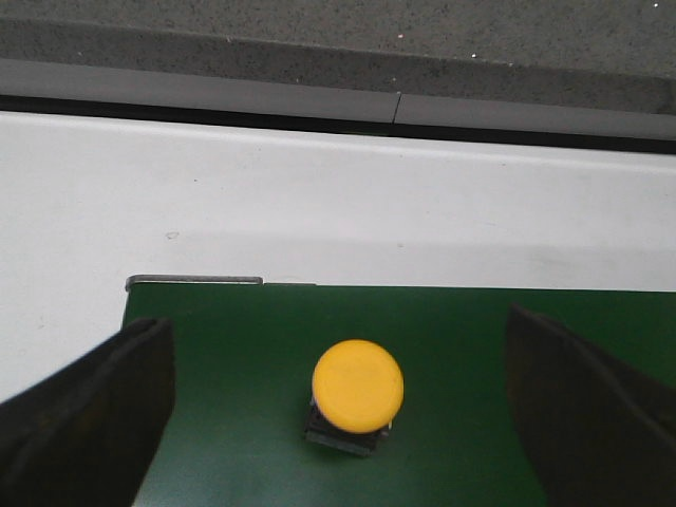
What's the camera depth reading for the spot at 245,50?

0.394 metres, roughly.

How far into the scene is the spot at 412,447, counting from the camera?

About 0.273 metres from the camera.

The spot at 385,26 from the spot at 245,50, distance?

It comes to 0.111 metres.

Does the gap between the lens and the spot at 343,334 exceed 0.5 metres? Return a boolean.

false

